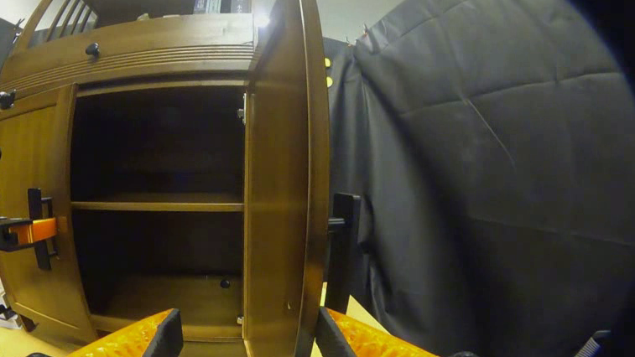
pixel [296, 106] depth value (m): 0.150
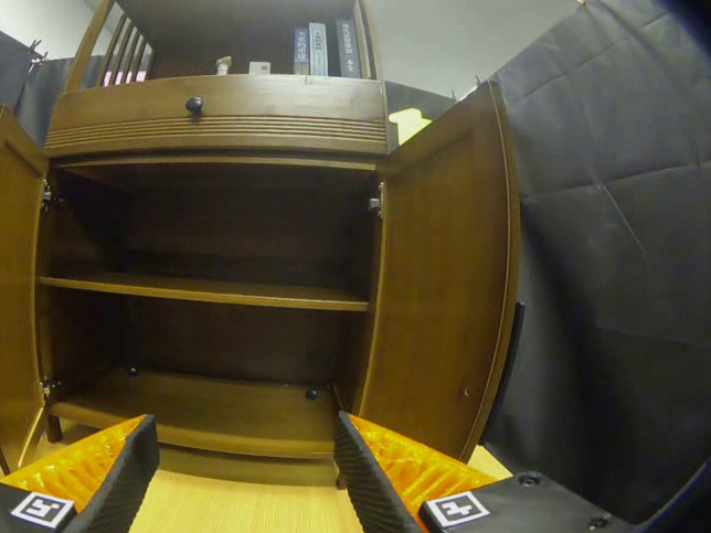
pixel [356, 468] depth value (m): 0.115
